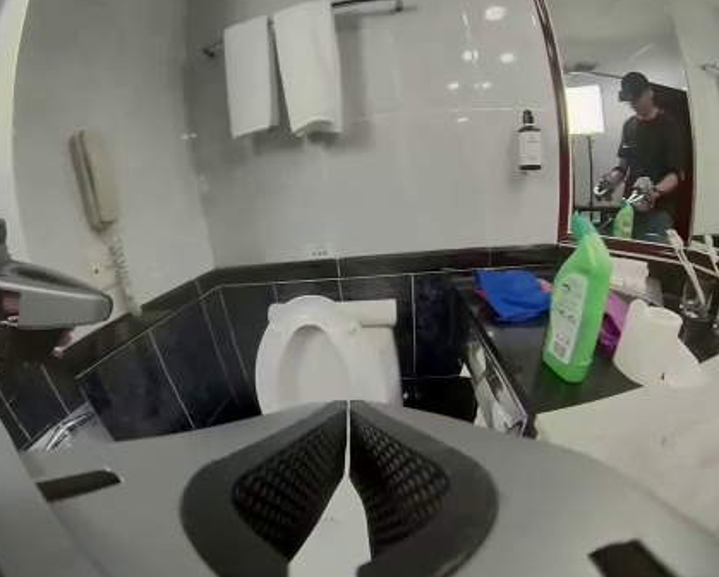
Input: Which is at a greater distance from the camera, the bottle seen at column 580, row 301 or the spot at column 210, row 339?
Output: The spot at column 210, row 339 is more distant.
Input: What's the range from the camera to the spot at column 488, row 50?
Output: 0.518 m or so.
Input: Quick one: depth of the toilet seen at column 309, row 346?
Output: Estimated at 0.671 m.
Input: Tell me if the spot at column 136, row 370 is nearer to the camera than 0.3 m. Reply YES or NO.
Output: NO
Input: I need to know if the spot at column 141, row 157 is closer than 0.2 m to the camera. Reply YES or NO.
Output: NO
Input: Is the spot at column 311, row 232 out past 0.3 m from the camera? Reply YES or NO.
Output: YES
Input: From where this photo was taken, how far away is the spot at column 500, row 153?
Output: Maybe 0.627 m.
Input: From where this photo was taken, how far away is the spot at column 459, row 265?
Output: The depth is 0.761 m.
